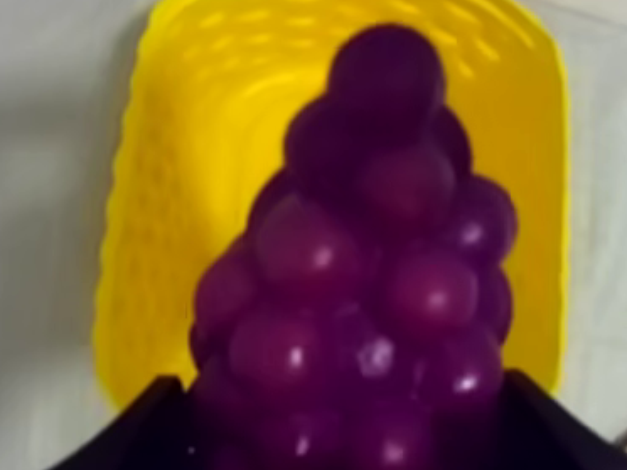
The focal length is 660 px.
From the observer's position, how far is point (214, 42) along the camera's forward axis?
1.059 ft

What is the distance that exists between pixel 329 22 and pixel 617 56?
0.697 ft

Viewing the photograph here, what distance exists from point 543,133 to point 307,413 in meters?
0.22

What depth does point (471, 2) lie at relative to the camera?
0.957 ft

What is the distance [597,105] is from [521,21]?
0.481ft

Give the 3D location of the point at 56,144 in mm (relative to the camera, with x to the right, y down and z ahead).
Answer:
(-154, -55, 368)

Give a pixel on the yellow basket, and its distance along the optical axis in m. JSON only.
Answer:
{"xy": [147, 194], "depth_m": 0.278}

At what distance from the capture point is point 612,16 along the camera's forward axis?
1.345 feet

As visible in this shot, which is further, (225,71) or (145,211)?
(225,71)

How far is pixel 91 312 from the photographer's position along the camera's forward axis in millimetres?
354

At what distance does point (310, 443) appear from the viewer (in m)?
0.11

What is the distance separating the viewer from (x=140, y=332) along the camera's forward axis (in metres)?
0.27

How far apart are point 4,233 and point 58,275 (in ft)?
0.14

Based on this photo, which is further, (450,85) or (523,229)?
(450,85)

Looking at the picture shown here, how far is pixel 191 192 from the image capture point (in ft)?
1.14

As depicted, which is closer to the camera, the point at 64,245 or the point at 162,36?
the point at 162,36

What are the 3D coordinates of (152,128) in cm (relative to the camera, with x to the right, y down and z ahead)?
(-7.0, -4.7, 27.7)

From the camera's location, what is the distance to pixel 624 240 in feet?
1.26
